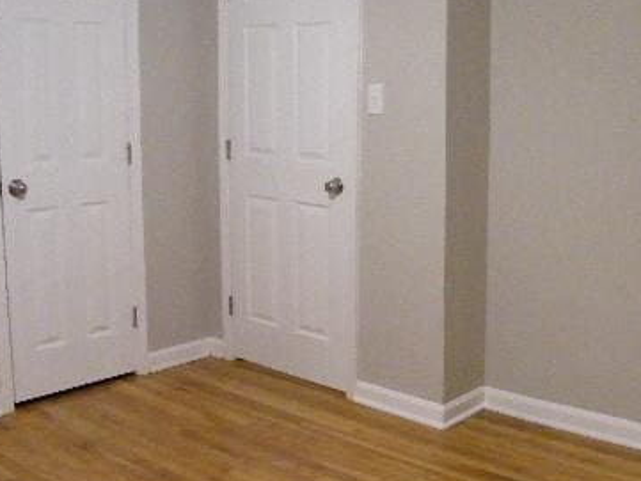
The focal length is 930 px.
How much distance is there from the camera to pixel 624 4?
11.1ft

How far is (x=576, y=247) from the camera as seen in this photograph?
3.62 metres

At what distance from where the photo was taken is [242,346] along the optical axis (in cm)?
462

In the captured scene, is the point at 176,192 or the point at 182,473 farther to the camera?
the point at 176,192

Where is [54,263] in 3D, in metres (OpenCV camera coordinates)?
(-1.15, 0.10, 4.11)

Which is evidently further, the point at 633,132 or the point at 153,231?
the point at 153,231

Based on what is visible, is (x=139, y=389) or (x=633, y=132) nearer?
(x=633, y=132)

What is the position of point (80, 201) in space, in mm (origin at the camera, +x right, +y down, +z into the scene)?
(-1054, -173, 4162)

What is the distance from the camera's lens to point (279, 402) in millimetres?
4104

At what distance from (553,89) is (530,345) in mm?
1053

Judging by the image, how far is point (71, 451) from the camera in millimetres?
3616

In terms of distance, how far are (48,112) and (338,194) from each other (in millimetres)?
1277

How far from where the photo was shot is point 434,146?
12.0 feet

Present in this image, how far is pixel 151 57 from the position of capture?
14.3ft

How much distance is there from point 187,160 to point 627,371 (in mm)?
2283

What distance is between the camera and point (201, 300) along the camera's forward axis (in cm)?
470

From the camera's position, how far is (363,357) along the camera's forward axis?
4.06 m

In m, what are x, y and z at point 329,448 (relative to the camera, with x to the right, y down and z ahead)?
(0.04, 0.80, 3.61)

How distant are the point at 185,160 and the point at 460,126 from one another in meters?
1.50

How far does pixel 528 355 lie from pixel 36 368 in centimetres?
210

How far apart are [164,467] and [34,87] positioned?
65.7 inches
